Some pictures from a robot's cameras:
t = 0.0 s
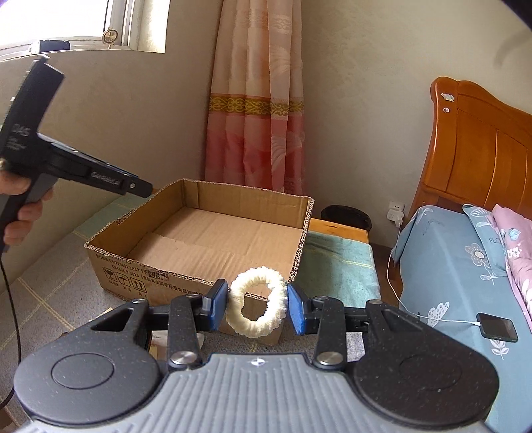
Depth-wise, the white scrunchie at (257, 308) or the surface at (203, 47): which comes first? the white scrunchie at (257, 308)
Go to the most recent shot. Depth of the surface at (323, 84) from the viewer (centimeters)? roughly 99.3 cm
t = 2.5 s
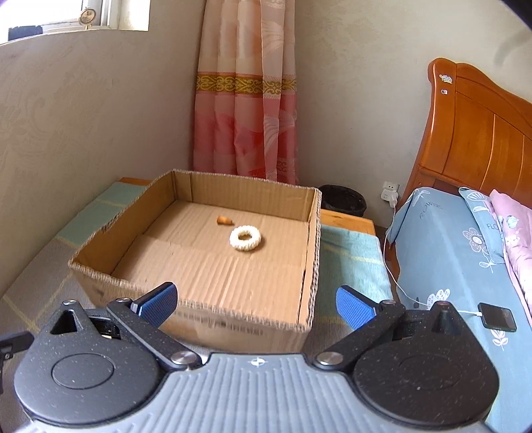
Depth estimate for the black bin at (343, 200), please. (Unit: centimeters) roughly 117.3 cm
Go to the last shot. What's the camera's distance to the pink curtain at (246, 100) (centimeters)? roughly 71.7 cm
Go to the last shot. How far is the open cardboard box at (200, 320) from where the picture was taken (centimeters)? roughly 19.7 cm
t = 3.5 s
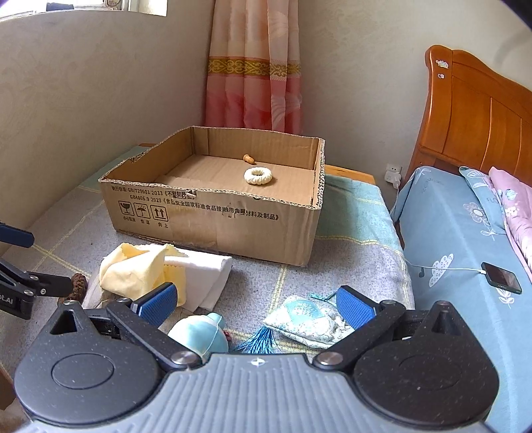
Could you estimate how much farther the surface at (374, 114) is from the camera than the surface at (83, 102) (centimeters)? roughly 68.2 cm
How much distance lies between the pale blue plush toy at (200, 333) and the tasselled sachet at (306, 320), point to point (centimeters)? roughly 8.4 cm
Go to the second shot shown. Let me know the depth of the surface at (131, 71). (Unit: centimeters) roughly 43.2 cm
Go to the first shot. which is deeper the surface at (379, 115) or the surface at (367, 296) the surface at (379, 115)
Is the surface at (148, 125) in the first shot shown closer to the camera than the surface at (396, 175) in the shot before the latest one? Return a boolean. true
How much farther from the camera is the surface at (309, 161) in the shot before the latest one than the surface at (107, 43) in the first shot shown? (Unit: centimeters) 80.7 cm
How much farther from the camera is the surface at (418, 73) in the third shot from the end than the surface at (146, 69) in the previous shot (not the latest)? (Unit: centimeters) 32.3 cm
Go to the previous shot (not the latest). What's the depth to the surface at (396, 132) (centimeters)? roughly 98.0 cm
